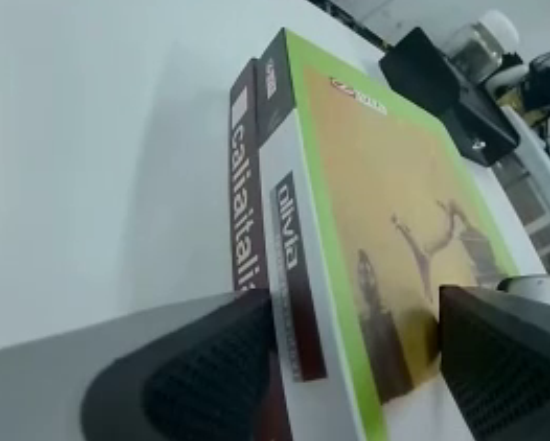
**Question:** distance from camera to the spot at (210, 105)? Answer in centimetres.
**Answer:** 18.5 cm

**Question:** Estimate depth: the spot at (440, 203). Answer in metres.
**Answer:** 0.160 m

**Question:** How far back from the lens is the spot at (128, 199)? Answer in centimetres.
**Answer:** 13.8 cm

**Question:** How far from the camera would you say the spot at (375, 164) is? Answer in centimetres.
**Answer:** 14.1 cm

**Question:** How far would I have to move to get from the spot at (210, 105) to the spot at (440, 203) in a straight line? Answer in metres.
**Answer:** 0.147 m

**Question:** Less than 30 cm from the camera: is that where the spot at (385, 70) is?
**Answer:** no

